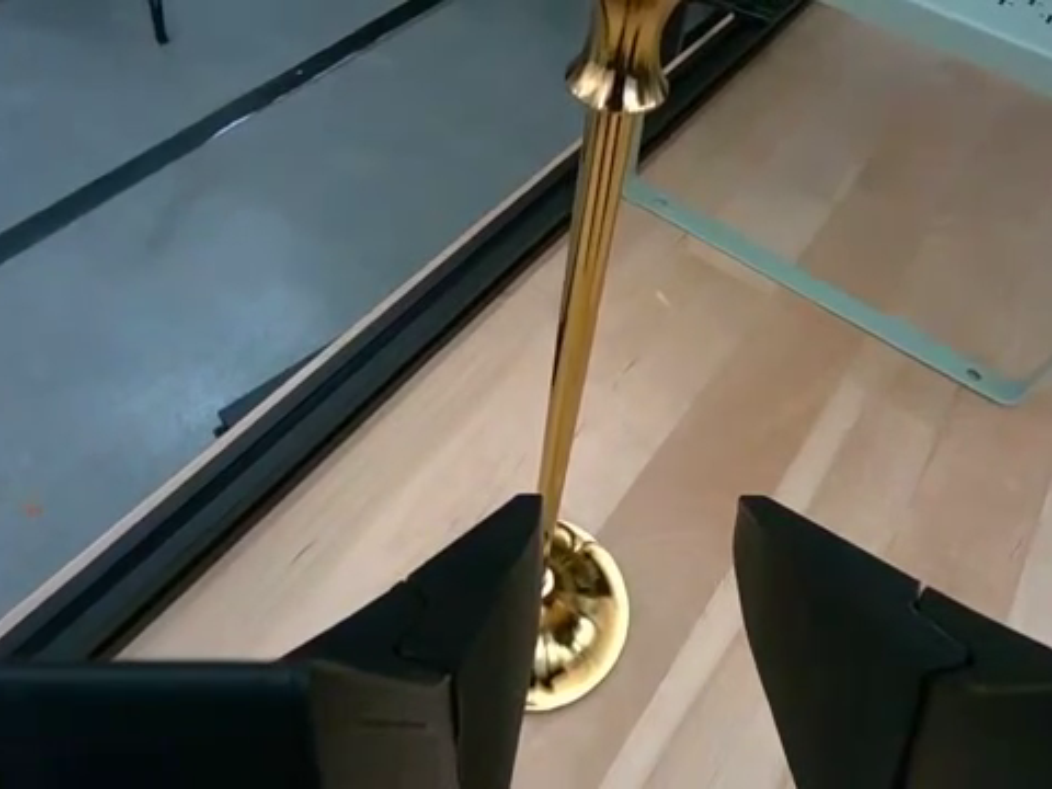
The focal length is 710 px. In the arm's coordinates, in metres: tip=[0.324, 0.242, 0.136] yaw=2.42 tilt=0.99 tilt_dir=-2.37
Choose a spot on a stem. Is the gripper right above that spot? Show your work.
Stem: at (577, 329)
Going straight down, the gripper lands at: (558, 730)
Gap right in the picture: about -0.010 m (measured parallel to the ground, though from here the point appears right of the landing spot)
Gap up in the picture: about 0.027 m
Picture right, in the arm's axes = (cos(yaw), sin(yaw)) = (cos(2.42), sin(2.42)) = (-0.751, 0.661)
Picture up, in the arm's axes = (-sin(yaw), cos(yaw)) = (-0.661, -0.751)
Move = gap right * picture right + gap up * picture up = -0.010 * (-0.751, 0.661) + 0.027 * (-0.661, -0.751) = (-0.010, -0.027) m
Target = tip + move = (0.324, 0.242) + (-0.010, -0.027) = (0.314, 0.215) m
Distance to move = sqrt((-0.010)^2 + (-0.027)^2) = 0.029 m
Lined up (within 0.02 m)? 0.029 >= 0.02, so no
